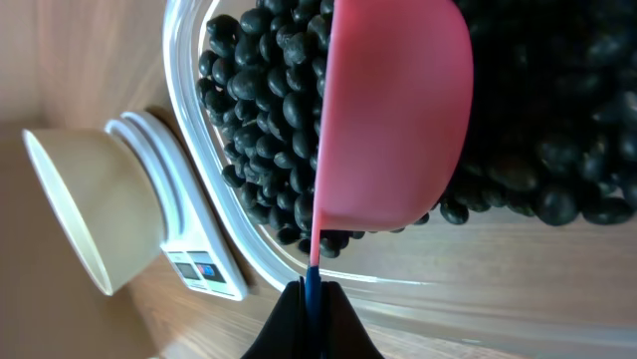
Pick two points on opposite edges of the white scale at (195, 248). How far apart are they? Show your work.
Actual span ≈ 21.0 cm
Edge pixels: (131, 111), (218, 295)
Apparent span = √((218 − 131)² + (295 − 111)²) = 204 px
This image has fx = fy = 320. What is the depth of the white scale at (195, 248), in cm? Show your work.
Depth = focal length × actual span ÷ apparent span = 320 × 21.0 ÷ 204 = 32.9 cm
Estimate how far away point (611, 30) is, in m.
0.07
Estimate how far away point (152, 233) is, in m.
0.30
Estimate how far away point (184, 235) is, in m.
0.34
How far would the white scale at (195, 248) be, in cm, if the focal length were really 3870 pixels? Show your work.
Depth = focal length × actual span ÷ apparent span = 3870 × 21.0 ÷ 204 = 398.4 cm
